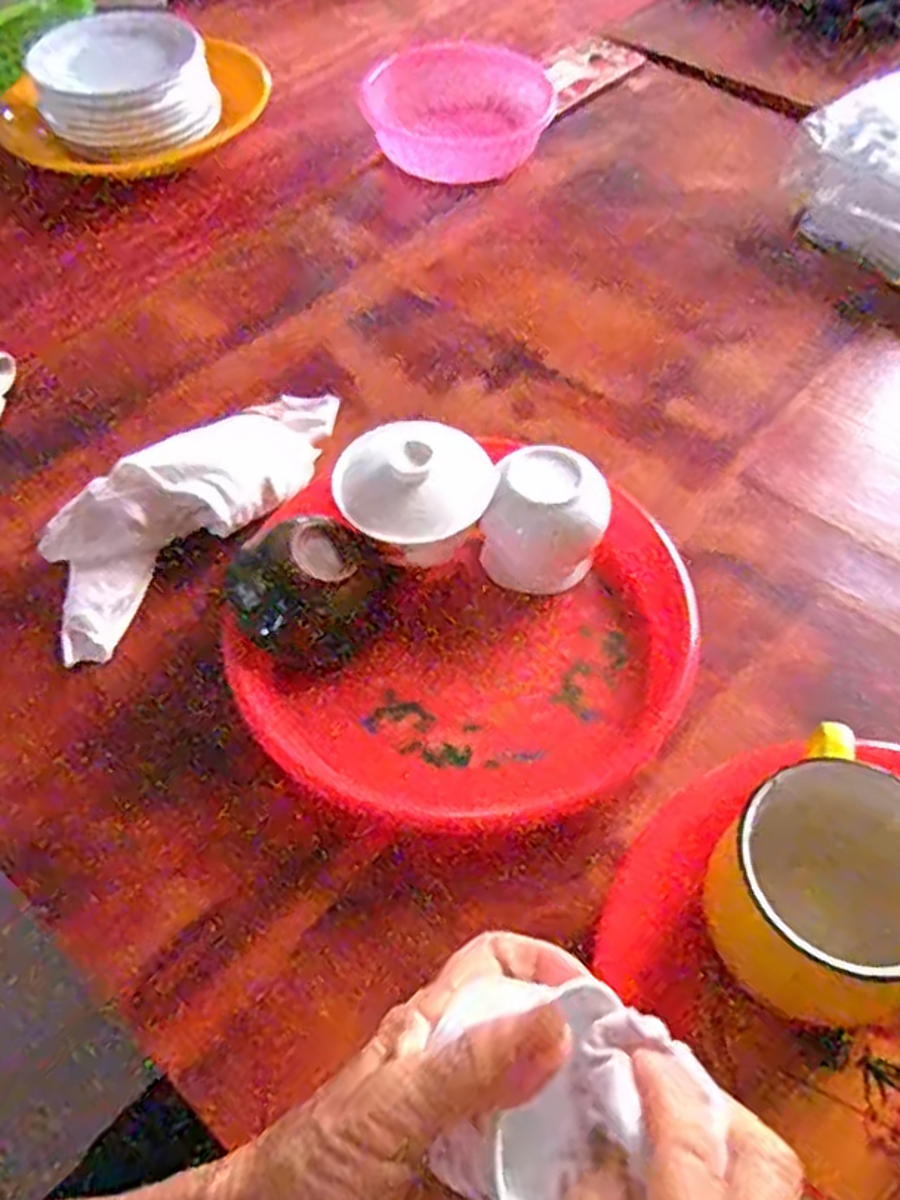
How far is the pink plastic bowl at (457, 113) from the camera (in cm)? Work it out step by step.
Edges: (361, 108), (555, 108)
True size ≈ 18.0 cm
Size in pixels = 555 − 361 = 194 px
Focal length ≈ 890 px
Distance = focal length × true size ÷ size in pixels = 890 × 18.0 ÷ 194 = 82.6 cm
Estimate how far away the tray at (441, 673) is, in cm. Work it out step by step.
Edges: (257, 742), (697, 607)
True size ≈ 26.0 cm
Size in pixels = √((697 − 257)² + (742 − 607)²) = 460 px
Distance = focal length × true size ÷ size in pixels = 890 × 26.0 ÷ 460 = 50.3 cm
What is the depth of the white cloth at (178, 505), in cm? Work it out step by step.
Edges: (60, 644), (338, 398)
True size ≈ 22.8 cm
Size in pixels = √((338 − 60)² + (644 − 398)²) = 371 px
Distance = focal length × true size ÷ size in pixels = 890 × 22.8 ÷ 371 = 54.7 cm
